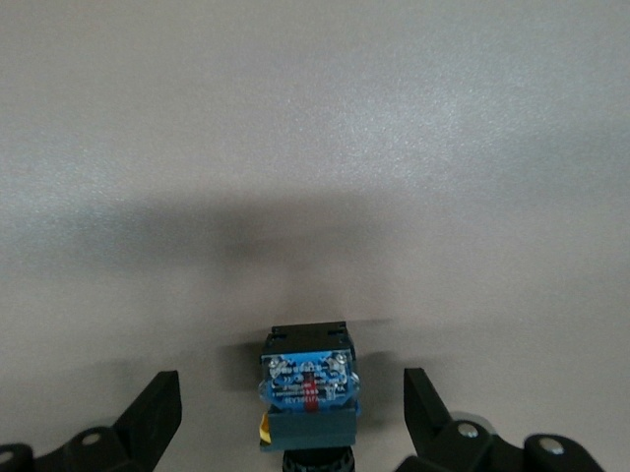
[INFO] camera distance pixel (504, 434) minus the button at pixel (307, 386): 34 mm
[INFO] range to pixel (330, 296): 156 mm
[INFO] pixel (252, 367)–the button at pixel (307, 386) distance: 41 mm
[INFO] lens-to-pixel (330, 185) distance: 149 mm
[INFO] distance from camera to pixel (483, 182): 148 mm
